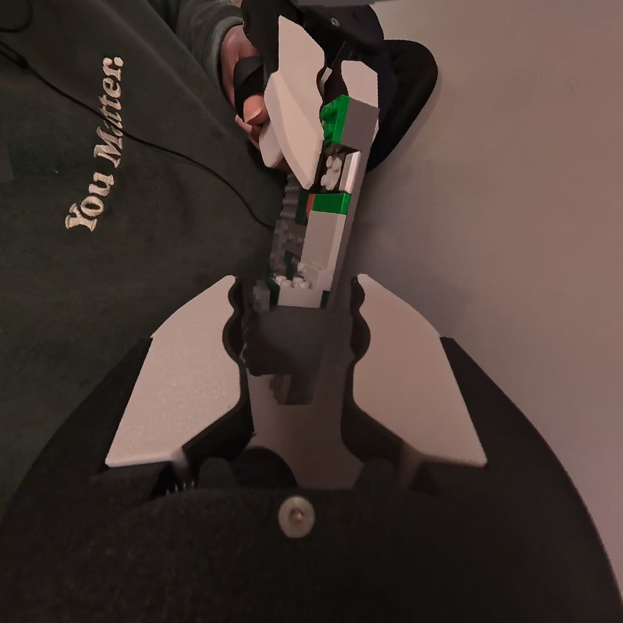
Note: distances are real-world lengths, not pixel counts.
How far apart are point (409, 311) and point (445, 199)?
0.15m

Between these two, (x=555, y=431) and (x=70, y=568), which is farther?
(x=555, y=431)

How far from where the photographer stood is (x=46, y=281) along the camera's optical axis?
0.16 metres

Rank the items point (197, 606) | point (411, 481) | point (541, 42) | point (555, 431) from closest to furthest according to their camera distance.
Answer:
1. point (197, 606)
2. point (411, 481)
3. point (555, 431)
4. point (541, 42)

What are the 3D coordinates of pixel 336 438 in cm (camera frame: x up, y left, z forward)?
(-8.9, -1.7, 22.6)

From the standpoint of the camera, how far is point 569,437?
0.515 ft

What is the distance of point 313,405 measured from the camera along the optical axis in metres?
0.24

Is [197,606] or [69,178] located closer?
[197,606]

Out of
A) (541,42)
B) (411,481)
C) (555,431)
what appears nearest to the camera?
(411,481)

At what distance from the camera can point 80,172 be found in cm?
17.4

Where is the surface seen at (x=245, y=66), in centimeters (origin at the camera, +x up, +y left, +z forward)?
(13.7, 3.7, 16.5)

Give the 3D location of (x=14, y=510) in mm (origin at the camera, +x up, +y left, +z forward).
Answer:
(-34, 52, 53)

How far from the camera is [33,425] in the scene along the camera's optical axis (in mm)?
160

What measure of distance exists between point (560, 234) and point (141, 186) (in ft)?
0.84

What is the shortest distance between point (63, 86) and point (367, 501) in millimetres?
256

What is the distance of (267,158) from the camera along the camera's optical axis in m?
0.18

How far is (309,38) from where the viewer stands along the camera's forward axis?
0.16 meters

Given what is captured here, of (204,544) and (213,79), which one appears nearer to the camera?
(204,544)

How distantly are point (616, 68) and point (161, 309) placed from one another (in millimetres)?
311

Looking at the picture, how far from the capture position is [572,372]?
162 millimetres

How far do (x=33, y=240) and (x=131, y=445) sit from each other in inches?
6.29

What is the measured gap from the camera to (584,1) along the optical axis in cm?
19.9

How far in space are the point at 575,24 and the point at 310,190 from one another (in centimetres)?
21.4
